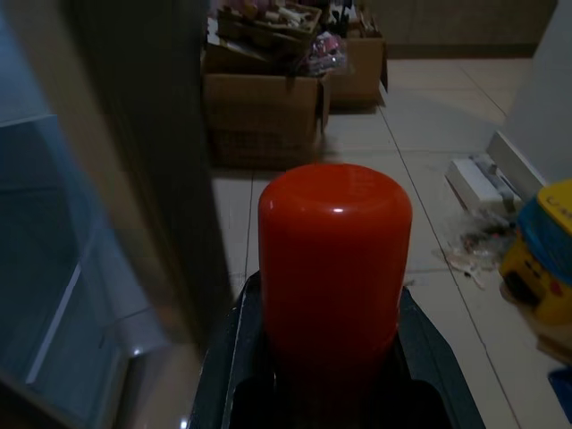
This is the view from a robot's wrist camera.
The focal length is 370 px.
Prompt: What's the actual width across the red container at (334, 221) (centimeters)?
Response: 2.5 cm

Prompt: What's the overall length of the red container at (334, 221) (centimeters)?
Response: 4.1 cm

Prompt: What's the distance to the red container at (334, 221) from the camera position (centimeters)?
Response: 5.8 cm

